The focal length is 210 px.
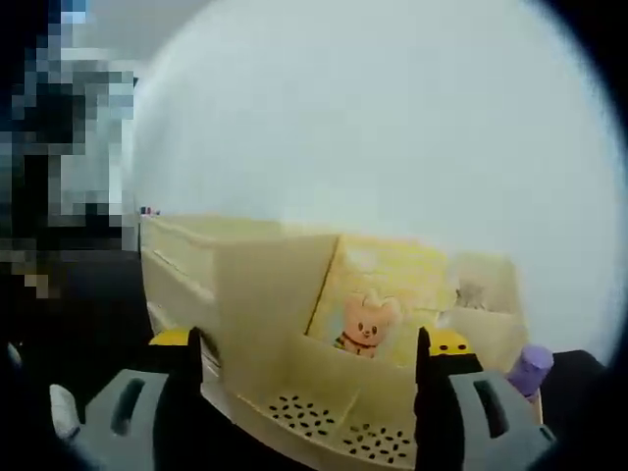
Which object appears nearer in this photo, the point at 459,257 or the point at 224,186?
the point at 459,257

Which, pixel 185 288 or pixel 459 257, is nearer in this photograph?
pixel 185 288

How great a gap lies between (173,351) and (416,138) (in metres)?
0.30

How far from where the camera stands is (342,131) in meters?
0.26

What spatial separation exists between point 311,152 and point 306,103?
91 millimetres

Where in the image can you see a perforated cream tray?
(334,422)

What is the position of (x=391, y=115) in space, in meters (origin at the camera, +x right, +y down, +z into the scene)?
(0.106, -0.160, 0.231)

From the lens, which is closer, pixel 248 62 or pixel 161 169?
pixel 248 62

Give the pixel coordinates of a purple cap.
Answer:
[532, 366]

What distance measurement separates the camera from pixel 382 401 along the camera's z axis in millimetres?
113

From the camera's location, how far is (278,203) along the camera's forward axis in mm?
318

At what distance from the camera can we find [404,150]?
0.750 ft

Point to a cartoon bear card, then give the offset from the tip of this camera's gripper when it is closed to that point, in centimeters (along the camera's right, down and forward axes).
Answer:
(367, 324), offset (3.6, 2.1, 3.3)

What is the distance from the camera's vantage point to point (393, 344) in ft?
0.47

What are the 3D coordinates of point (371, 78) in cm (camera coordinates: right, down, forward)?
(8.9, -23.4, 23.5)

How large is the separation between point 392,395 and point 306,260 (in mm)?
128

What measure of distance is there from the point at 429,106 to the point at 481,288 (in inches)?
9.30

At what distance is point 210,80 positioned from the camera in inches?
16.45

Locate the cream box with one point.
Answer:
(265,284)

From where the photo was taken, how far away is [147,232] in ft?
0.45

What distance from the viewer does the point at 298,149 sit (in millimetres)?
297
